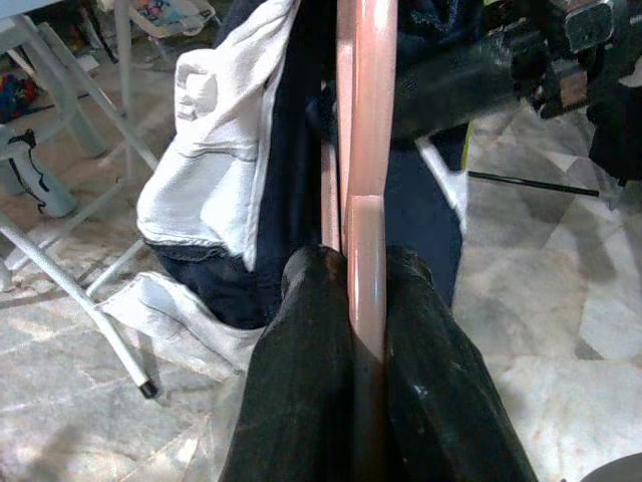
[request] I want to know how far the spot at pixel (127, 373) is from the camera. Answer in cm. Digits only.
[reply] 84.4
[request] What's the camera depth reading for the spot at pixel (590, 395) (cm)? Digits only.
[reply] 79.4
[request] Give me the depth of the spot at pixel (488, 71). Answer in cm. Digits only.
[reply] 14.7
